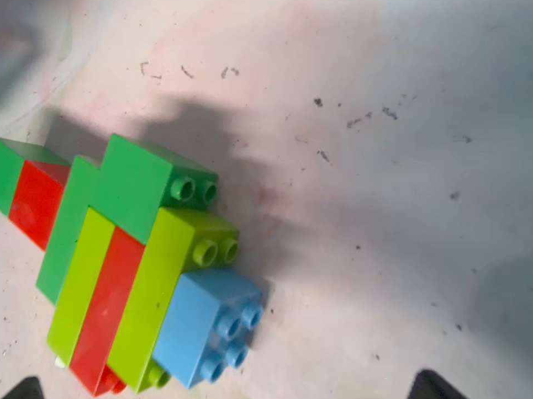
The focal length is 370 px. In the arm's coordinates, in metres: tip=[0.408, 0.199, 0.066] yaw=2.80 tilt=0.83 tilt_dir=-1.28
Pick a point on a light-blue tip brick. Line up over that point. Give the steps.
Light-blue tip brick: pixel (209, 326)
Where the gripper would land: (300, 342)
Offset right in the picture ≈ -0.017 m
Offset up in the picture ≈ 0.009 m
Picture right, in the arm's axes = (cos(yaw), sin(yaw)) = (cos(2.80), sin(2.80)) = (-0.942, 0.335)
Picture up, in the arm's axes = (-sin(yaw), cos(yaw)) = (-0.335, -0.942)
Move = offset right · picture right + offset up · picture up = -0.017 · (-0.942, 0.335) + 0.009 · (-0.335, -0.942) = (0.013, -0.014) m
Target = tip + move = (0.408, 0.199) + (0.013, -0.014) = (0.421, 0.185) m
Length of the move = √(0.013² + (-0.014)²) = 0.019 m
Lined up already (within 0.02 m)? 0.019 < 0.02, so yes
